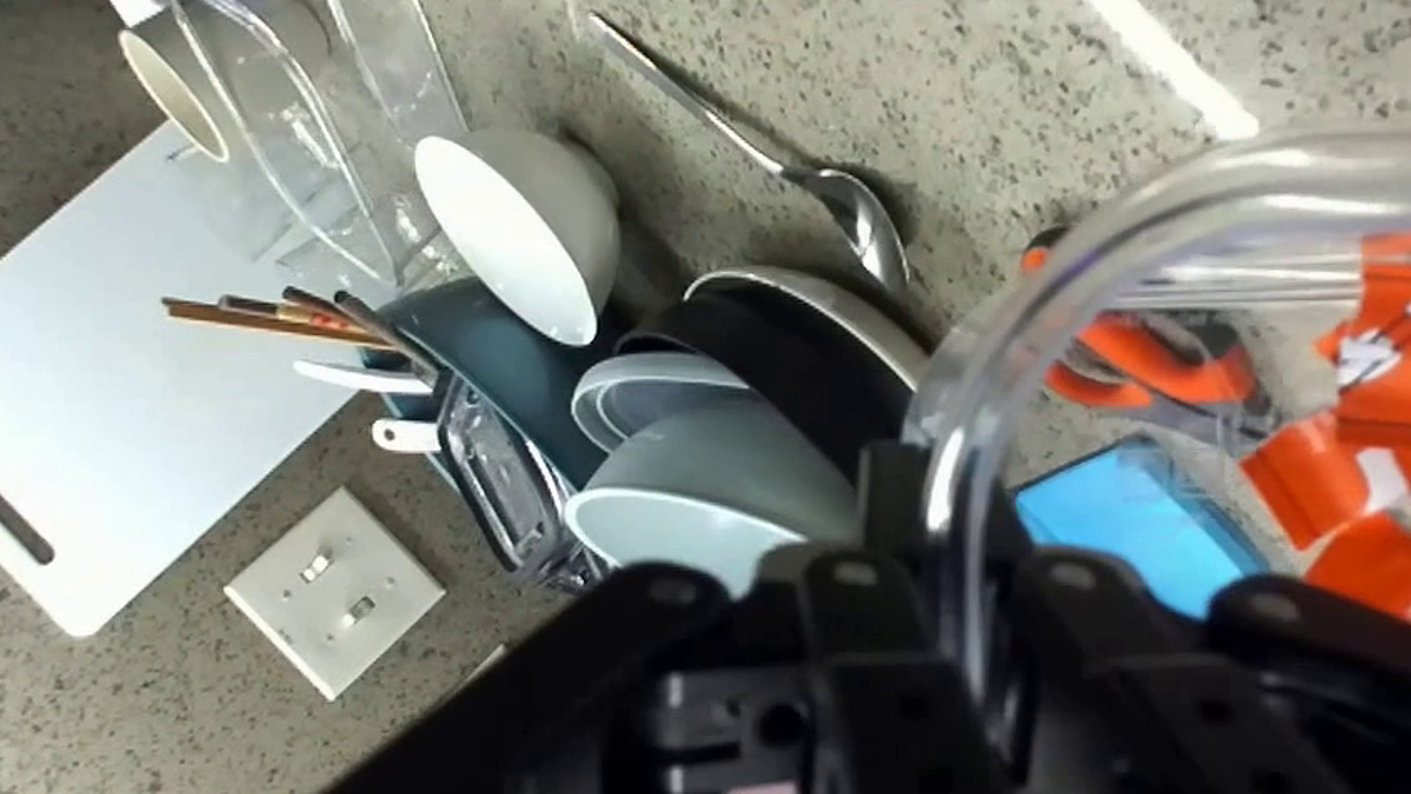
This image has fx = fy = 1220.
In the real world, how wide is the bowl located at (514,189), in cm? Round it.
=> Close to 10 cm.
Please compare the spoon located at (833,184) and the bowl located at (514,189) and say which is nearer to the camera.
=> The spoon.
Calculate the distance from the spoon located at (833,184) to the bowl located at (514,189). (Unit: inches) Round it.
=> 6 in or so.
